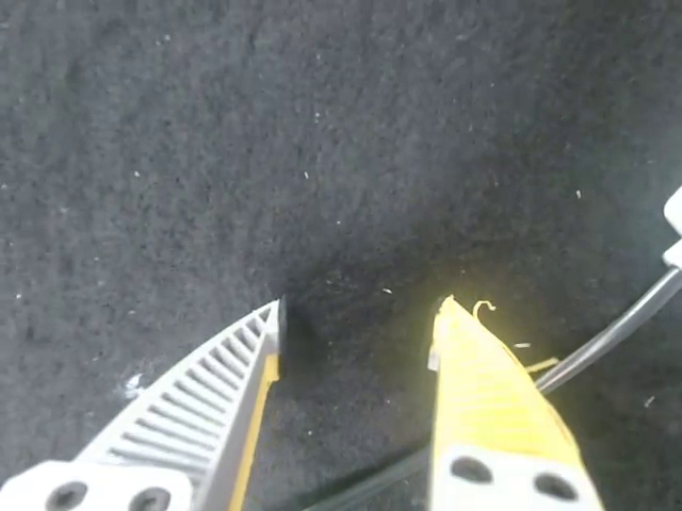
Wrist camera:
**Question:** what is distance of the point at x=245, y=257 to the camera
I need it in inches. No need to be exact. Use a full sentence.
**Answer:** The camera sees the point at x=245, y=257 at a depth of 5 in.

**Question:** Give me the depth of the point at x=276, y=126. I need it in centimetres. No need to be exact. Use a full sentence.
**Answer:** The camera sees the point at x=276, y=126 at a depth of 12 cm.

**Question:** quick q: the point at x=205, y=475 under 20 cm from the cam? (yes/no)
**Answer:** yes

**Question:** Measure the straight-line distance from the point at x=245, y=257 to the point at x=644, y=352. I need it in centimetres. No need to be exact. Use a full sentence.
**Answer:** In the real scene, the point at x=245, y=257 and the point at x=644, y=352 are separated by 11 cm, point to point.

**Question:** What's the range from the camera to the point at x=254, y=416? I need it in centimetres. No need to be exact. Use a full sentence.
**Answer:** The distance between the lens and the point at x=254, y=416 is 10 cm.

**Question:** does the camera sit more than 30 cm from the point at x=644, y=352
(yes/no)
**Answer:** no

